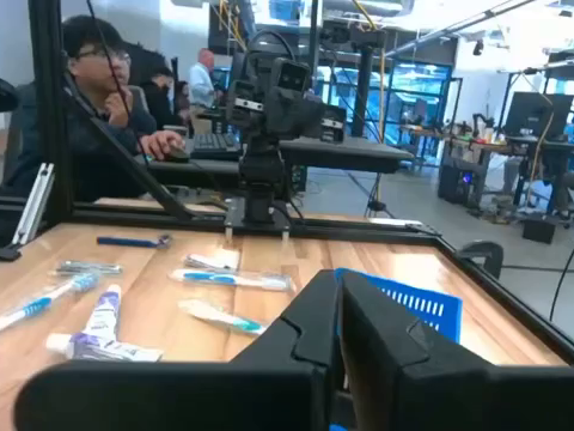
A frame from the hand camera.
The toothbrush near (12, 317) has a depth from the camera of 42 centimeters.
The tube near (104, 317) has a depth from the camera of 42 centimeters.
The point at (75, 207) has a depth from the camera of 75 centimeters.
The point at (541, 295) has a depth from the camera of 252 centimeters.
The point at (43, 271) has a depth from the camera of 54 centimeters.
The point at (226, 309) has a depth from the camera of 48 centimeters.
